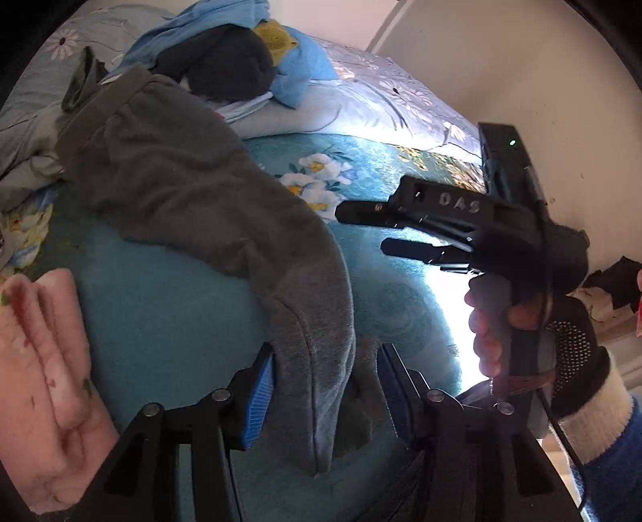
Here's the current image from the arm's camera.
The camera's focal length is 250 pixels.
Input: please estimate depth for the spot at pixel (x=322, y=133)
In centimetres, please. Digits only.
Output: 35.6
Input: Tell me how far into the scene the spot at pixel (x=231, y=411) sits, measured from the camera. In centimetres, please. Digits only.
Output: 7.2
Input: Tell which is farther away: the teal blanket at (x=168, y=321) or the spot at pixel (x=466, y=115).
Output: spot at pixel (x=466, y=115)
Input: Tell me the distance from the viewpoint to the spot at pixel (x=211, y=416). In centimetres, please. Digits only.
Output: 6.5
Input: Give the 3D distance separating the teal blanket at (x=168, y=321) and the spot at pixel (x=357, y=297). In centimetres, please. Digits only.
Output: 18.4
Input: How far is the spot at pixel (x=328, y=204) from me, looking through this camera, in centimetres? Digits only.
Output: 28.9
Input: From this vantage point, how far off is the spot at pixel (x=343, y=181), in centimetres? Digits only.
Output: 31.8
